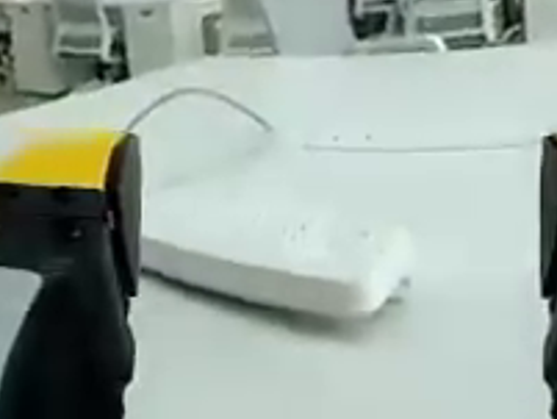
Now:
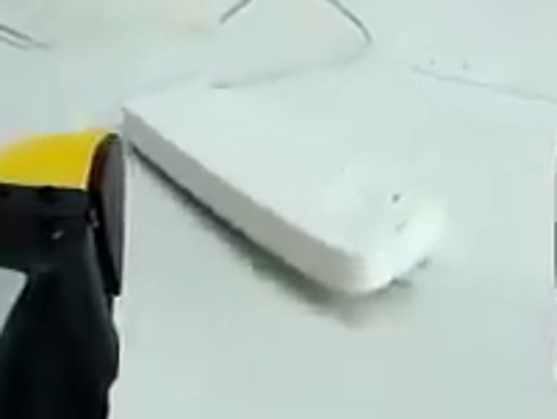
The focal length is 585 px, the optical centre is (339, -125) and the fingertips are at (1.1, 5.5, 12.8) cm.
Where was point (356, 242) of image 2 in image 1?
[348, 270]
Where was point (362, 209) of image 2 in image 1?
[336, 251]
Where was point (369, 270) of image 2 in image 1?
[368, 291]
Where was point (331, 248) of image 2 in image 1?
[324, 280]
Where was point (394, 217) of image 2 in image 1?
[372, 247]
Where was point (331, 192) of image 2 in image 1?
[309, 241]
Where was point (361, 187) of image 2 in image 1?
[328, 234]
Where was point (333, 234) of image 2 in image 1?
[322, 269]
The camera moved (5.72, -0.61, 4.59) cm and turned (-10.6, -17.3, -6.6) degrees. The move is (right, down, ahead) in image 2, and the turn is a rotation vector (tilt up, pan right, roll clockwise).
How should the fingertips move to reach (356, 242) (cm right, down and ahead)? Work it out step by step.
In image 1: (348, 270)
Lens distortion: too large to triangulate
Depth ≈ 21.7 cm
Right of the camera ≈ 0.7 cm
Down from the camera ≈ 15.9 cm
Offset = (right, down, depth) − fingertips = (0.7, 15.9, 21.7) − (1.1, 5.5, 12.8) = (-0.4, 10.4, 8.9) cm
If I closed now, would that point be between the fingertips? no
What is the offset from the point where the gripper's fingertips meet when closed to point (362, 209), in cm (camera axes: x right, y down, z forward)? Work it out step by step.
In image 1: (336, 251)
Lens distortion: too large to triangulate
Depth ≈ 24.5 cm
Right of the camera ≈ 1.1 cm
Down from the camera ≈ 15.8 cm
Offset = (right, down, depth) − fingertips = (1.1, 15.8, 24.5) − (1.1, 5.5, 12.8) = (0.0, 10.3, 11.7) cm
If I closed now, would that point be between the fingertips? no
